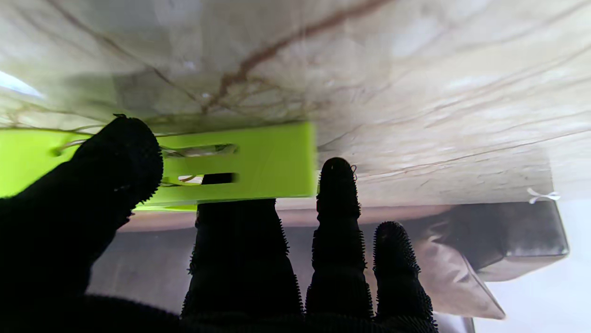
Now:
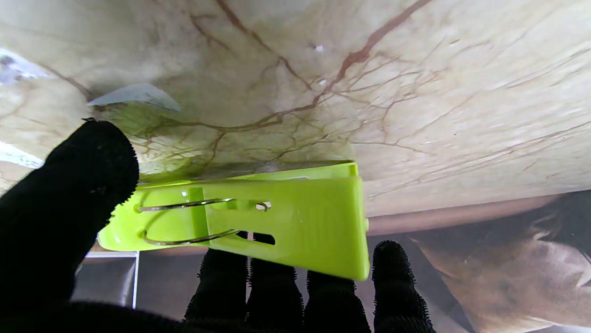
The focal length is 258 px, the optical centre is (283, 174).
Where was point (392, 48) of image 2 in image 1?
[269, 77]
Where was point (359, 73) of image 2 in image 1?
[241, 93]
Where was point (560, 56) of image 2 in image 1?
[425, 107]
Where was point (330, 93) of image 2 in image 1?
[218, 106]
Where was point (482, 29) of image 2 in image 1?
[350, 76]
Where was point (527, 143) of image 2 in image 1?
[417, 166]
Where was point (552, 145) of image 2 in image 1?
[438, 170]
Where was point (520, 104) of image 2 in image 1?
[402, 137]
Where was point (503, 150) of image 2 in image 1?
[399, 170]
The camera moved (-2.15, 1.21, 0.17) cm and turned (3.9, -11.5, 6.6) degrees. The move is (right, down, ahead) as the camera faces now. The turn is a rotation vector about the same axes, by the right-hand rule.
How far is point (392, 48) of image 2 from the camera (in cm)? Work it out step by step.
In image 1: (269, 77)
Lens distortion: small
With the camera's turn undone = (269, 77) rotated by (-3.9, 11.5, -6.6) degrees = (311, 95)
Disparity in x = 311 − 392 = -81 px
Pixels from centre = 311 − 283 = 28 px
Depth = (focal length × move right − pixels from centre × move ahead) / disparity = (258 × (-2.15) − 28 × 0.17) / (-81) = (-554.7 − 4.76) / (-81) = -559.46 / (-81) = 6.9 cm
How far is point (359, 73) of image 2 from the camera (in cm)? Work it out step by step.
In image 1: (241, 93)
Lens distortion: small
With the camera's turn undone = (241, 93) rotated by (-3.9, 11.5, -6.6) degrees = (286, 115)
Disparity in x = 286 − 359 = -73 px
Pixels from centre = 286 − 283 = 3 px
Depth = (focal length × move right − pixels from centre × move ahead) / disparity = (258 × (-2.15) − 3 × 0.17) / (-73) = (-554.7 − 0.51) / (-73) = -555.21 / (-73) = 7.6 cm
